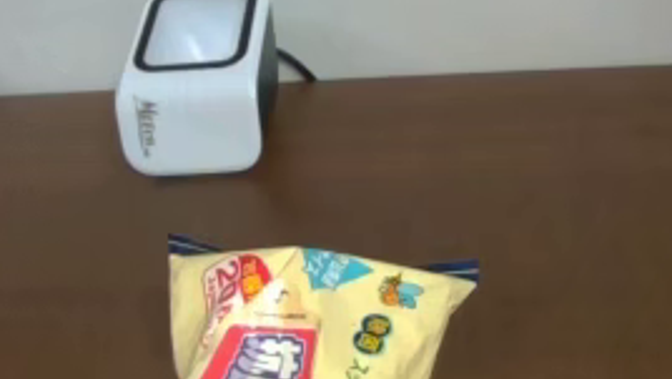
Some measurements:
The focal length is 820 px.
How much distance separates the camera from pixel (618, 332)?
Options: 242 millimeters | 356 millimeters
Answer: 356 millimeters
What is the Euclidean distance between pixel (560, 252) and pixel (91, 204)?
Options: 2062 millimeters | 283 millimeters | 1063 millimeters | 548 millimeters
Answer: 283 millimeters
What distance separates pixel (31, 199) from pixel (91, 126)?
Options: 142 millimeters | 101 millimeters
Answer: 101 millimeters
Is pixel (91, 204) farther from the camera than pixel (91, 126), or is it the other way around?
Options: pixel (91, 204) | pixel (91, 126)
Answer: pixel (91, 126)
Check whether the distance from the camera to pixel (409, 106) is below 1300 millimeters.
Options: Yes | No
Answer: Yes
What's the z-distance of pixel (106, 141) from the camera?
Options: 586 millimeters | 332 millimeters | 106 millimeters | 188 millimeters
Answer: 586 millimeters
